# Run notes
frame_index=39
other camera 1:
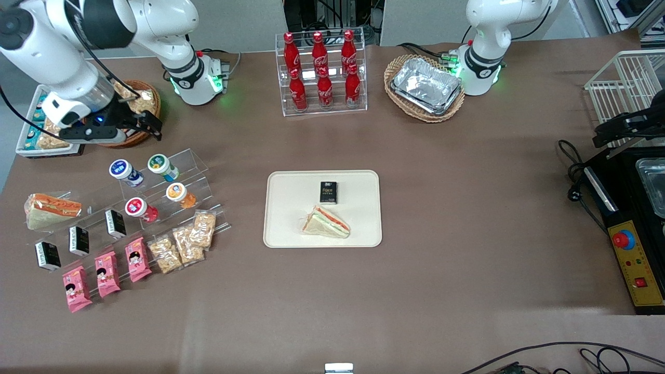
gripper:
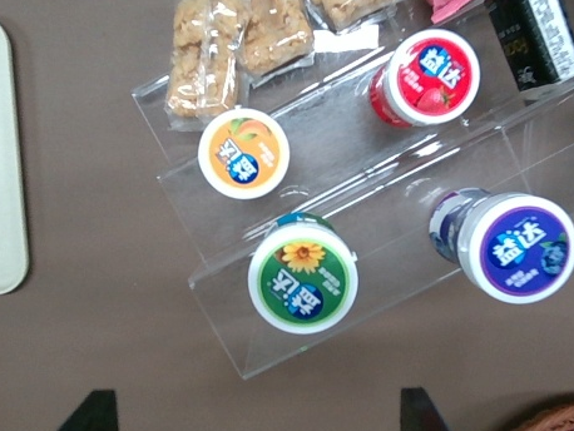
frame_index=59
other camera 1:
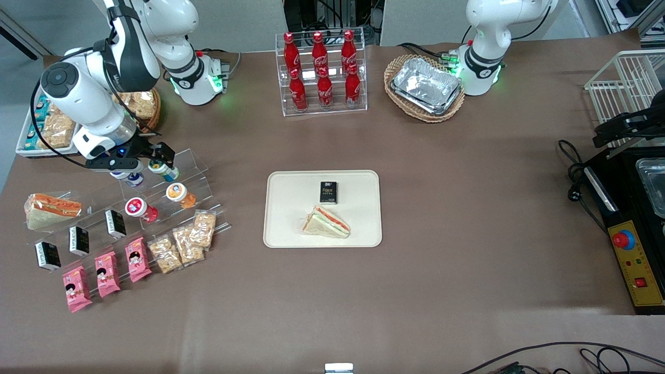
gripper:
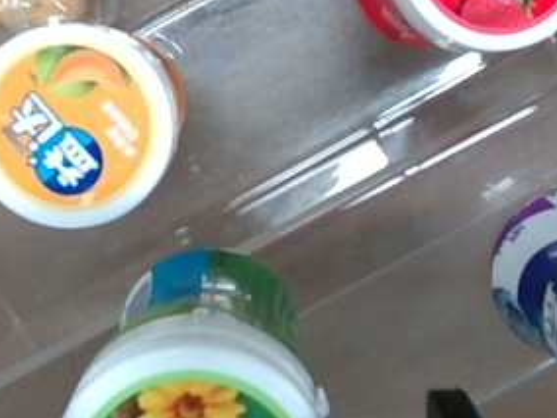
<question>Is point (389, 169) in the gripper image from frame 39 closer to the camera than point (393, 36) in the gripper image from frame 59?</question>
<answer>Nope.</answer>
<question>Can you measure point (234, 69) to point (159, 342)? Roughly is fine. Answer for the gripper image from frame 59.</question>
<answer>231 mm.</answer>
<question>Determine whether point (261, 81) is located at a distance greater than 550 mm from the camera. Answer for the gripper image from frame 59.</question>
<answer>Nope.</answer>
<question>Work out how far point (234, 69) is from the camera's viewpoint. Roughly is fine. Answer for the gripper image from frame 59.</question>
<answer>358 mm.</answer>
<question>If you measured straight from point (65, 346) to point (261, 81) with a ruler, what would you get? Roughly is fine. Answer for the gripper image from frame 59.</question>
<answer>173 mm.</answer>
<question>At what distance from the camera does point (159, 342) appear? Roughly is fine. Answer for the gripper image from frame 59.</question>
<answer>146 mm.</answer>
